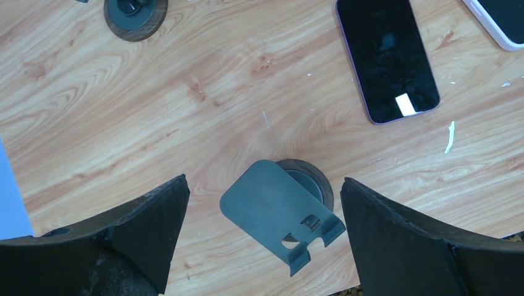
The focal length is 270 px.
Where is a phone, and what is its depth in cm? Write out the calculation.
Position in the image: (388, 55)
Opposite edges: (353, 64), (422, 43)
Size in pixels = √((422 - 353)² + (64 - 43)²) = 72 px
True size ≈ 7.0 cm
Distance from the camera = focal length × true size / size in pixels = 270 × 7.0 / 72 = 26.2 cm
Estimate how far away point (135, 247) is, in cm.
8.7
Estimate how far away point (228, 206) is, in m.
0.234
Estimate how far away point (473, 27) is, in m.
0.267
